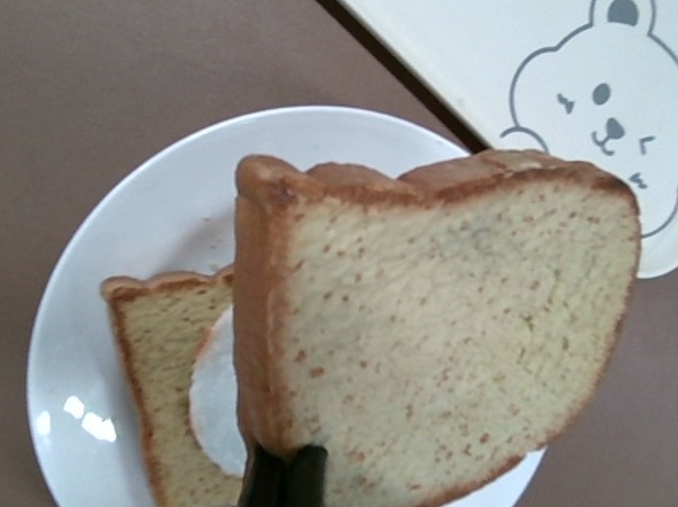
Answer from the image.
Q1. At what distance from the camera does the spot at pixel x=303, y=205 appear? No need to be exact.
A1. Estimated at 13 cm.

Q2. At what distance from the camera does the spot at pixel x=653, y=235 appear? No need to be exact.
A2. Estimated at 32 cm.

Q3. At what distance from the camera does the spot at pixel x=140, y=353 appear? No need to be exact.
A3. Estimated at 23 cm.

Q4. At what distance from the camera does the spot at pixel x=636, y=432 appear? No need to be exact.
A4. Estimated at 34 cm.

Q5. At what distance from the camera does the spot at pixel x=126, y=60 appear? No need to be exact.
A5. Estimated at 25 cm.

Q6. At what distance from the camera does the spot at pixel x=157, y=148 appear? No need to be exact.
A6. Estimated at 26 cm.

